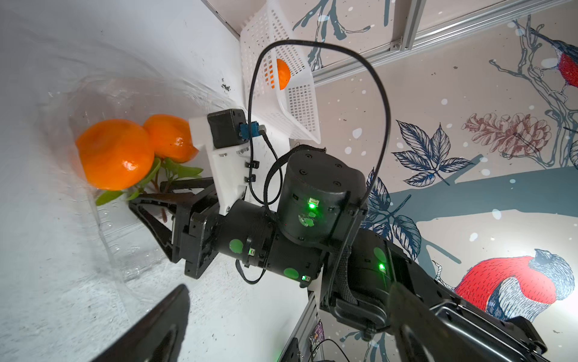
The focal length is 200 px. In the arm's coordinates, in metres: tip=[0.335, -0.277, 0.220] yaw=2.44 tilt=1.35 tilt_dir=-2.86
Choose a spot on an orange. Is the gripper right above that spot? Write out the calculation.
Orange: pixel (115, 147)
Where the gripper would land: (56, 291)
Offset right in the image ~ -0.028 m, ignoring height (the point only appears right of the landing spot because of the viewpoint)
Offset up in the image ~ 0.097 m
Image right, in the arm's axes = (cos(yaw), sin(yaw)) = (cos(2.44), sin(2.44)) = (-0.764, 0.645)
Image up, in the arm's axes = (-sin(yaw), cos(yaw)) = (-0.645, -0.764)
Move = offset right * image right + offset up * image up = -0.028 * (-0.764, 0.645) + 0.097 * (-0.645, -0.764) = (-0.041, -0.092) m
Target = tip + move = (0.335, -0.277) + (-0.041, -0.092) = (0.294, -0.369) m
Length of the move = sqrt((-0.041)**2 + (-0.092)**2) = 0.101 m
Lined up (within 0.02 m)? 0.101 >= 0.02, so no
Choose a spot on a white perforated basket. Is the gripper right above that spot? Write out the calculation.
White perforated basket: pixel (269, 107)
Where the gripper would land: (56, 291)
Offset right in the image ~ 0.183 m
Offset up in the image ~ 0.325 m
Image right, in the arm's axes = (cos(yaw), sin(yaw)) = (cos(2.44), sin(2.44)) = (-0.764, 0.645)
Image up, in the arm's axes = (-sin(yaw), cos(yaw)) = (-0.645, -0.764)
Move = offset right * image right + offset up * image up = 0.183 * (-0.764, 0.645) + 0.325 * (-0.645, -0.764) = (-0.349, -0.130) m
Target = tip + move = (0.335, -0.277) + (-0.349, -0.130) = (-0.014, -0.407) m
Length of the move = sqrt((-0.349)**2 + (-0.130)**2) = 0.372 m
Lined up (within 0.02 m)? 0.372 >= 0.02, so no
